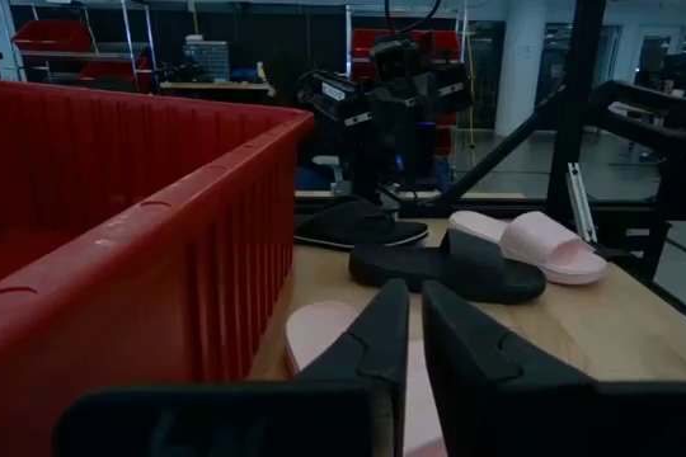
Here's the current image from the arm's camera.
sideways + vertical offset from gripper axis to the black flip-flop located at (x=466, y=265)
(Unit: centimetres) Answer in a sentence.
Go 9.2 centimetres to the right and 14.4 centimetres down.
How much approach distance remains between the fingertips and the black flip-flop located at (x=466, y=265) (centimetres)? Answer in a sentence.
That'd be 33.9 centimetres.
